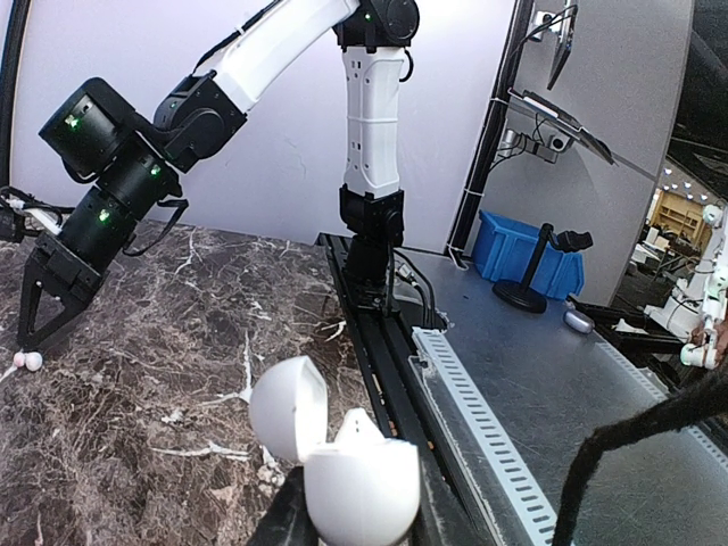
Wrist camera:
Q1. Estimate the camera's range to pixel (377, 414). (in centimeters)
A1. 33.3

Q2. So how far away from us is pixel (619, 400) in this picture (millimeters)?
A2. 427

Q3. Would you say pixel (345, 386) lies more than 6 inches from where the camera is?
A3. Yep

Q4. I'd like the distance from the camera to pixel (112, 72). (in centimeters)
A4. 57.2

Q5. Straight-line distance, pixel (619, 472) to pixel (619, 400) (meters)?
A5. 0.161

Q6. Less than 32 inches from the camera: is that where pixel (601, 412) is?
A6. Yep

